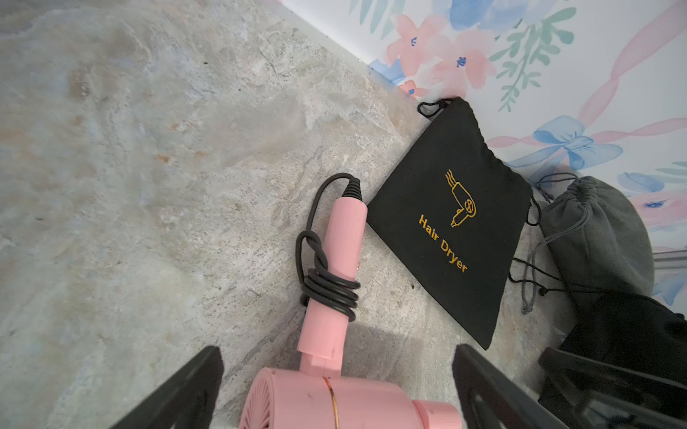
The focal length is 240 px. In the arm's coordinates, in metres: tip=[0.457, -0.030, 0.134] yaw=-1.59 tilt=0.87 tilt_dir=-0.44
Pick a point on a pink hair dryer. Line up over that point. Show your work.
Pink hair dryer: pixel (308, 398)
Going straight down, the gripper lands at: (277, 325)
Gap right in the picture ~ 0.009 m
Gap up in the picture ~ -0.033 m
Picture right, in the arm's axes = (cos(yaw), sin(yaw)) = (cos(-1.59), sin(-1.59)) = (-0.019, -1.000)
Picture up, in the arm's axes = (-sin(yaw), cos(yaw)) = (1.000, -0.019)
Move = gap right * picture right + gap up * picture up = 0.009 * (-0.019, -1.000) + (-0.033) * (1.000, -0.019) = (-0.033, -0.008) m
Goal = tip + move = (0.457, -0.030) + (-0.033, -0.008) = (0.424, -0.038) m
Distance to move = sqrt((-0.033)**2 + (-0.008)**2) = 0.034 m
Lined up already (within 0.02 m)? 0.034 >= 0.02, so no
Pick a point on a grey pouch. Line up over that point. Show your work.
Grey pouch: pixel (592, 227)
Going straight down, the gripper lands at: (277, 325)
Gap right in the picture ~ 0.415 m
Gap up in the picture ~ 0.106 m
Picture right, in the arm's axes = (cos(yaw), sin(yaw)) = (cos(-1.59), sin(-1.59)) = (-0.019, -1.000)
Picture up, in the arm's axes = (-sin(yaw), cos(yaw)) = (1.000, -0.019)
Move = gap right * picture right + gap up * picture up = 0.415 * (-0.019, -1.000) + 0.106 * (1.000, -0.019) = (0.098, -0.417) m
Goal = tip + move = (0.457, -0.030) + (0.098, -0.417) = (0.555, -0.447) m
Distance to move = sqrt(0.098**2 + (-0.417)**2) = 0.428 m
Lined up already (within 0.02 m)? 0.428 >= 0.02, so no
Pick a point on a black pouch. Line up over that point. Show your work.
Black pouch: pixel (447, 210)
Going straight down, the gripper lands at: (277, 325)
Gap right in the picture ~ 0.207 m
Gap up in the picture ~ 0.119 m
Picture right, in the arm's axes = (cos(yaw), sin(yaw)) = (cos(-1.59), sin(-1.59)) = (-0.019, -1.000)
Picture up, in the arm's axes = (-sin(yaw), cos(yaw)) = (1.000, -0.019)
Move = gap right * picture right + gap up * picture up = 0.207 * (-0.019, -1.000) + 0.119 * (1.000, -0.019) = (0.115, -0.209) m
Goal = tip + move = (0.457, -0.030) + (0.115, -0.209) = (0.572, -0.239) m
Distance to move = sqrt(0.115**2 + (-0.209)**2) = 0.239 m
Lined up already (within 0.02 m)? 0.239 >= 0.02, so no
